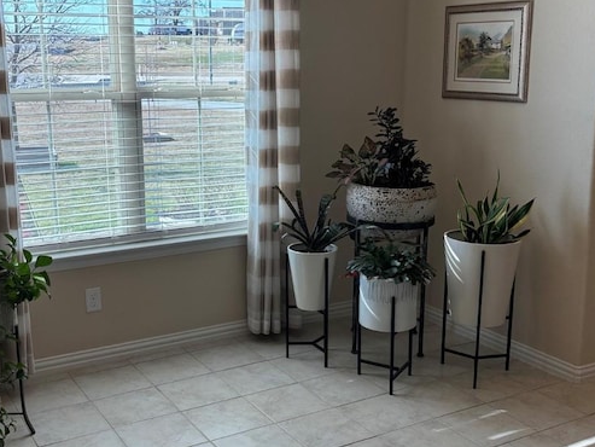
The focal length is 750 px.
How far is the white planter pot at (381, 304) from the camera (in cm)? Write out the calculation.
Opposite edges: (358, 304), (418, 304)
Real size ≈ 26.4 cm
Apparent size = 418 - 358 = 60 px
Distance from the camera = focal length * real size / apparent size = 750 * 26.4 / 60 = 330.0 cm
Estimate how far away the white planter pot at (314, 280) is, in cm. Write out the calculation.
Opposite edges: (311, 252), (311, 313)
Real size ≈ 29.2 cm
Apparent size = 313 - 252 = 61 px
Distance from the camera = focal length * real size / apparent size = 750 * 29.2 / 61 = 359.0 cm
